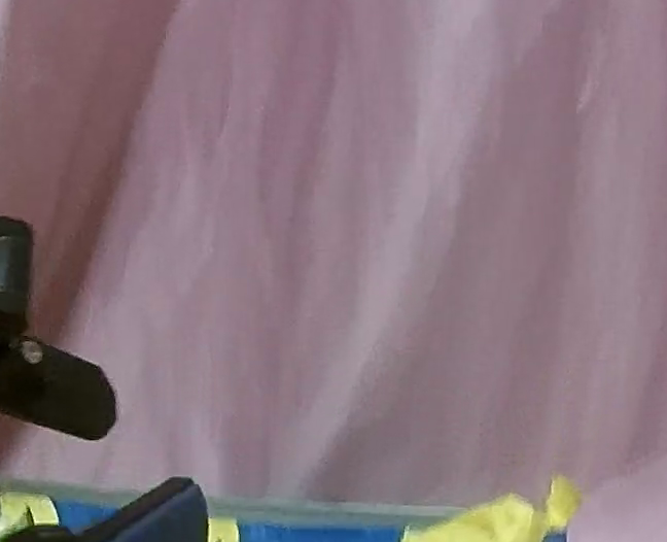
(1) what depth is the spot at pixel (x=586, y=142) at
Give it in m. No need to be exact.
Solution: The distance between the lens and the spot at pixel (x=586, y=142) is 0.44 m.
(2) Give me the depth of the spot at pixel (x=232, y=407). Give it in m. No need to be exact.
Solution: The camera's distance to the spot at pixel (x=232, y=407) comes out to 0.48 m.
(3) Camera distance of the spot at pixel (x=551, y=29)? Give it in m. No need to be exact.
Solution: From the lens, the spot at pixel (x=551, y=29) is about 0.42 m away.
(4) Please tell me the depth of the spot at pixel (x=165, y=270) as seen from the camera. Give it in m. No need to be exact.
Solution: The camera is separated from the spot at pixel (x=165, y=270) by 0.51 m.
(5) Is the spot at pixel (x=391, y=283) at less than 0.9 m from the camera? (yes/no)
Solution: Yes.
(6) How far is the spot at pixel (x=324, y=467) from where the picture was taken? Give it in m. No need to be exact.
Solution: From where the picture was taken, the spot at pixel (x=324, y=467) is about 0.46 m away.
